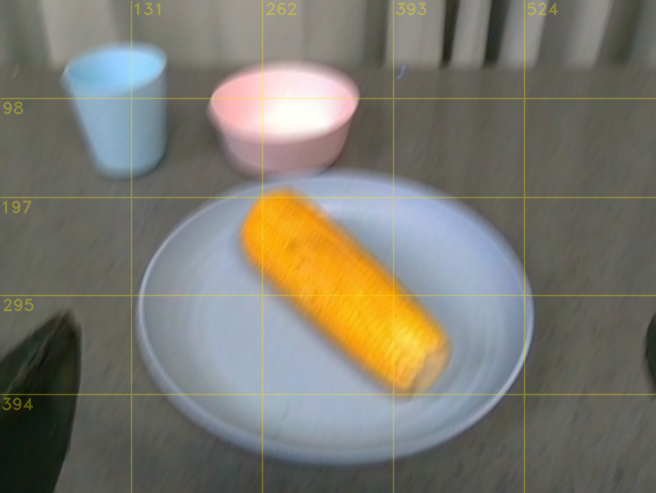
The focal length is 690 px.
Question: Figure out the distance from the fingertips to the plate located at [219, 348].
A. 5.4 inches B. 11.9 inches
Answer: B

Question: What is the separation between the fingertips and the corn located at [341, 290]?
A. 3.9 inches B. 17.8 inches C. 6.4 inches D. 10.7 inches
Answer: D

